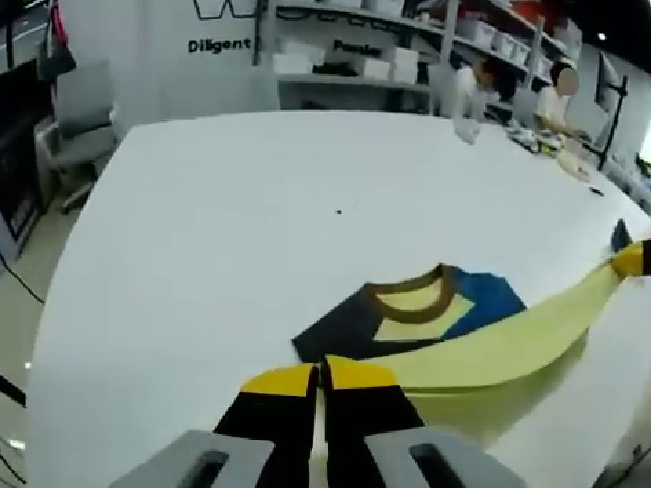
Q1. Looking at this photo, is the point at (421, 215) farther from the camera than the white table at (210, 230)? Return a boolean.
A1. True

Q2. please estimate depth for the garment at (444, 320)
Use a full sentence.
A2. The garment at (444, 320) sits 33.7 cm from the camera.

Q3. Which is further into the scene, the point at (406, 232) or the point at (464, 61)? Use a full sentence.
A3. Comparing the point at (406, 232) with the point at (464, 61), the object at greater depth is the point at (464, 61).

Q4. Does the camera see the point at (546, 232) at a greater distance than the point at (229, 215)? Return a boolean.
A4. True

